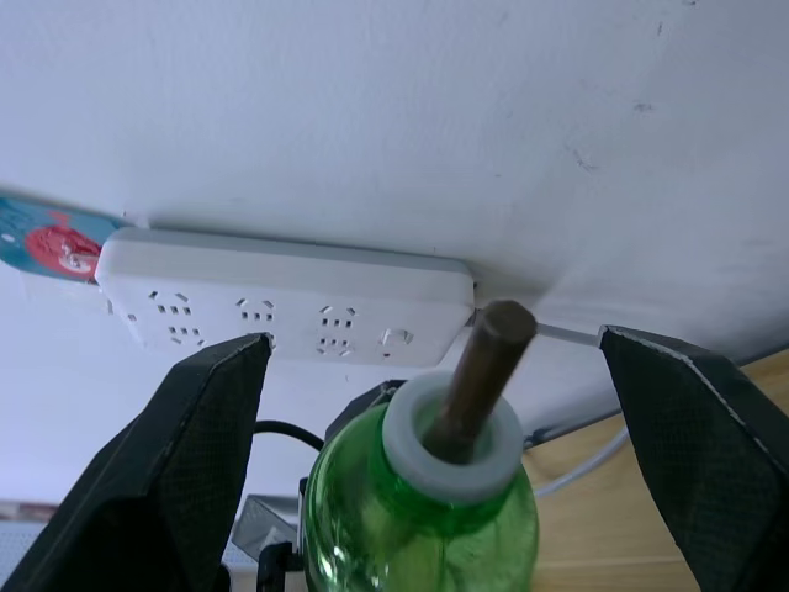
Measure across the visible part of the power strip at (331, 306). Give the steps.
True size ≈ 16.9 cm
Endpoints: (100, 286), (467, 319)
Size in pixels = √((467 - 100)² + (319 - 286)²) = 368 px
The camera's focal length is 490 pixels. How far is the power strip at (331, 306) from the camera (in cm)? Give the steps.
Depth = focal length · true size / size in pixels = 490 · 16.9 / 368 = 22.5 cm
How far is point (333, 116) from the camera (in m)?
0.177
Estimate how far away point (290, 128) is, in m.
0.181
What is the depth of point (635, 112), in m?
0.177
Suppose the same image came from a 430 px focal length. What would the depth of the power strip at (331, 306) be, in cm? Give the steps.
Depth = focal length · true size / size in pixels = 430 · 16.9 / 368 = 19.7 cm
